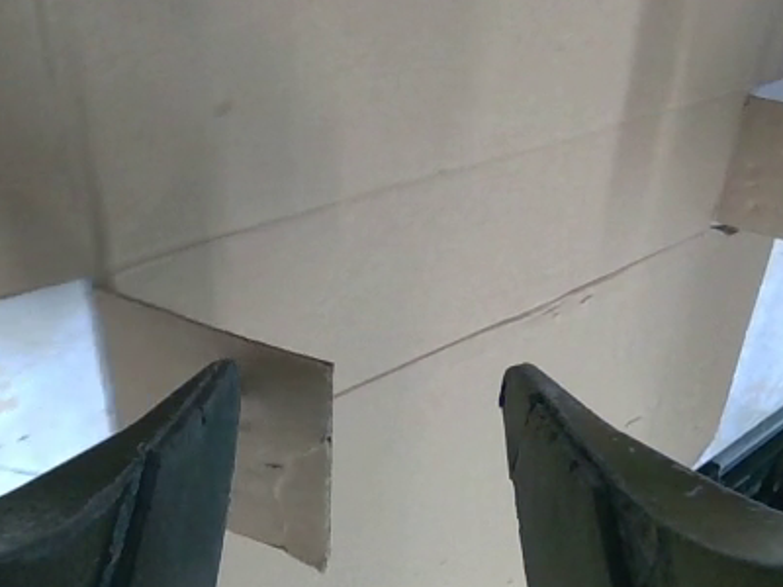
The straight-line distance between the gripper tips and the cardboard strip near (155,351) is 5.1 cm.
